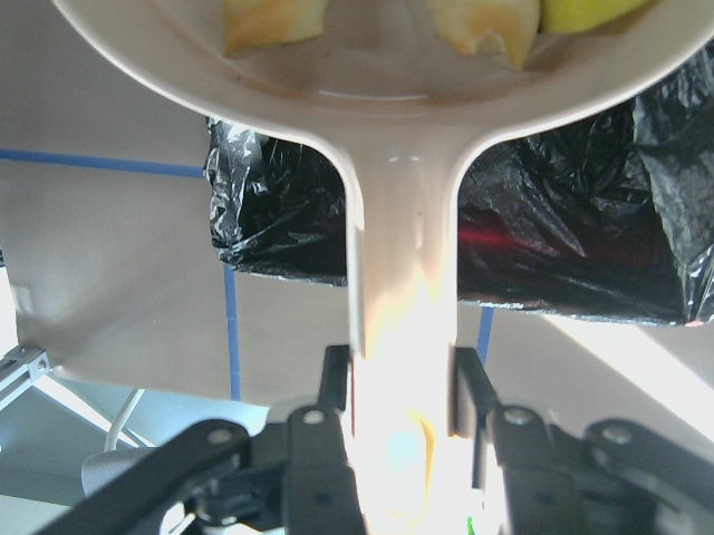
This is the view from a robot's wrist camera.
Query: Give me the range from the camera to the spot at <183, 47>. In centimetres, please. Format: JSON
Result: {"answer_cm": 15.7}
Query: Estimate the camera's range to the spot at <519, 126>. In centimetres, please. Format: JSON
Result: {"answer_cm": 13.6}
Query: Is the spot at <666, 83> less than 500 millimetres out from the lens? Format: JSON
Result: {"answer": true}
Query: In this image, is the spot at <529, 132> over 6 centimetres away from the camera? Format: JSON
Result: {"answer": true}
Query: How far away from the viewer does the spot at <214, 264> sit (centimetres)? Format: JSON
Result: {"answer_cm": 47.8}
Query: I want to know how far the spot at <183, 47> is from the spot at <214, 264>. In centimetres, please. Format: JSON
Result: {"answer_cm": 33.7}
